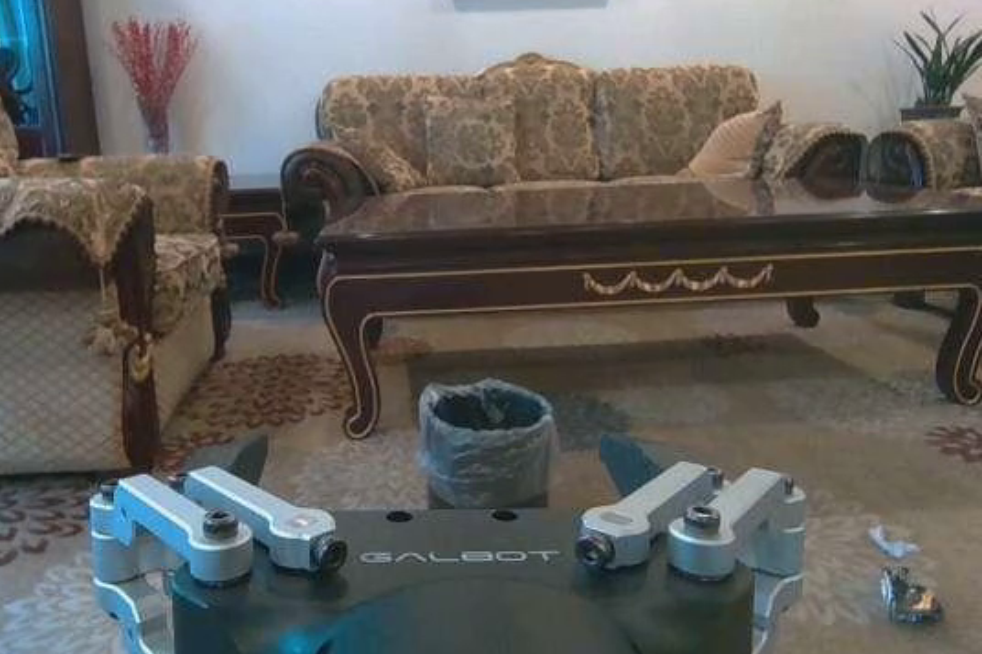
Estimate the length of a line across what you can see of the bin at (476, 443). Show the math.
Real size ≈ 22.7 cm
Opposite edges: (420, 443), (556, 443)
Size in the image = 556 - 420 = 136 px
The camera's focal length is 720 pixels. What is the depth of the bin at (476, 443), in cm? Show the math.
Distance from the camera = focal length × real size / size in the image = 720 × 22.7 / 136 = 120.2 cm
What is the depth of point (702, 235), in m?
1.68
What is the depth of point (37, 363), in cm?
149.3
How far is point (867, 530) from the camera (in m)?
1.31
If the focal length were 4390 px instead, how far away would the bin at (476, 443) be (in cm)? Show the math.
Distance from the camera = focal length × real size / size in the image = 4390 × 22.7 / 136 = 732.7 cm
